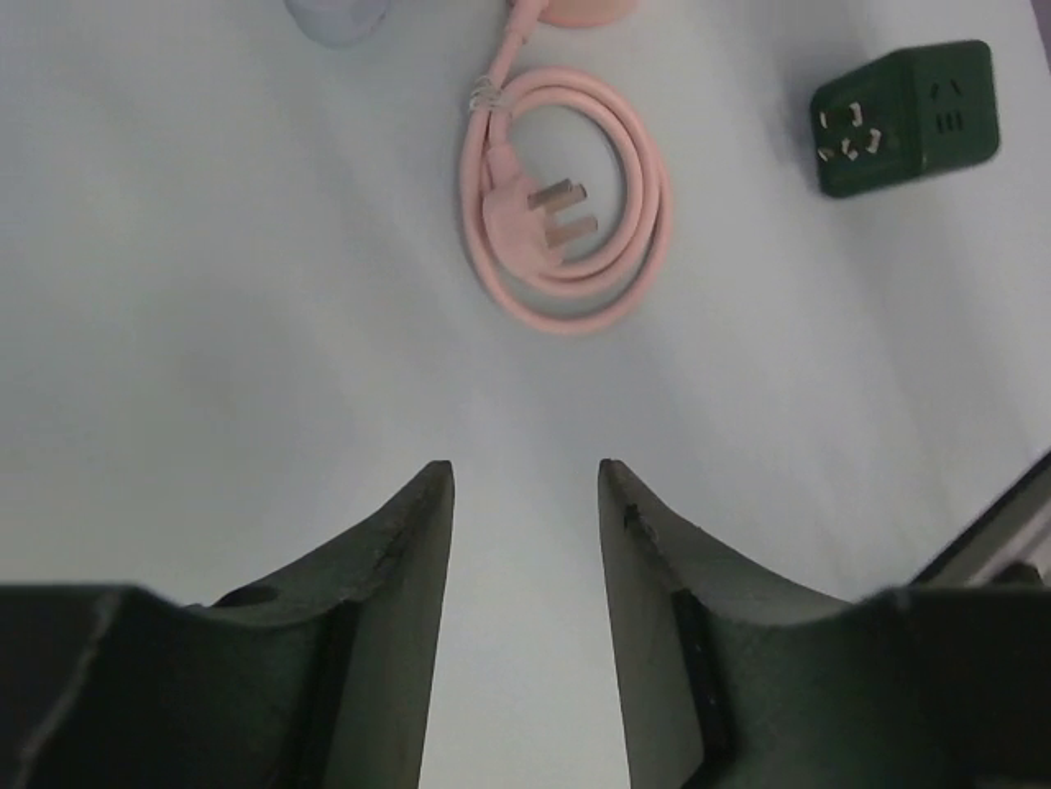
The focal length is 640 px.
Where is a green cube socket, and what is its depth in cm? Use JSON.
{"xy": [904, 119], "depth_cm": 27.9}
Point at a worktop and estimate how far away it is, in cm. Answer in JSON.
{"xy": [247, 329], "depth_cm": 23.3}
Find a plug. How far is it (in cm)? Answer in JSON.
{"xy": [550, 214], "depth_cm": 25.2}
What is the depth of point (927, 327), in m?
0.363
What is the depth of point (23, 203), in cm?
20.6
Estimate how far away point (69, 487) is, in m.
0.217
